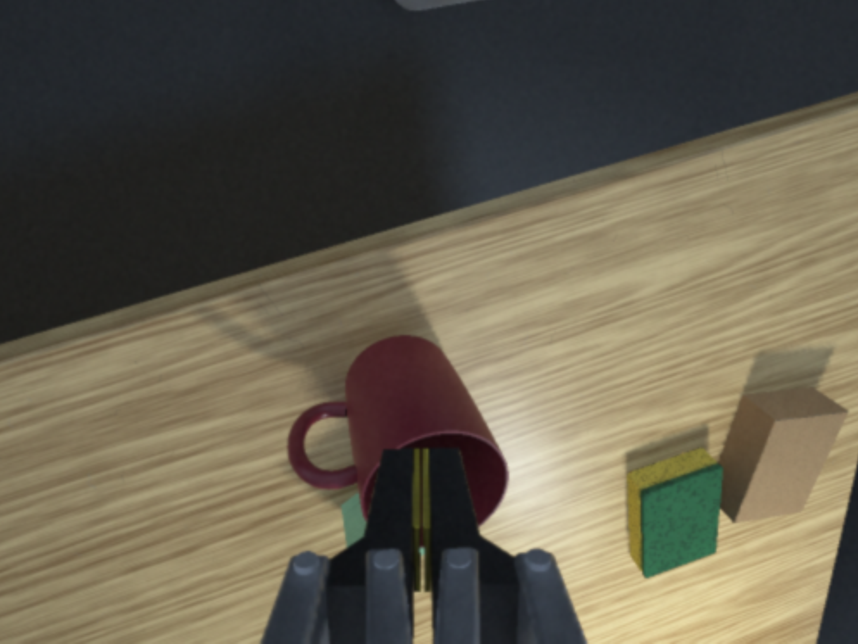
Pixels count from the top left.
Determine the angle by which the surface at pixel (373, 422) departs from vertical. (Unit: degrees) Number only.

1

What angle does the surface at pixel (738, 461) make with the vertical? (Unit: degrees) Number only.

0

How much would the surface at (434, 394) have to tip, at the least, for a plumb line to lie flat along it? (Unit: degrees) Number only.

1

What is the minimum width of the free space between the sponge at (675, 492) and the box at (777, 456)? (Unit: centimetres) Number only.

0.6

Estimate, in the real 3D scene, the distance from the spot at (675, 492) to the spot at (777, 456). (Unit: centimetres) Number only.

8.6

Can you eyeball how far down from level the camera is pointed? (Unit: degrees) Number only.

59

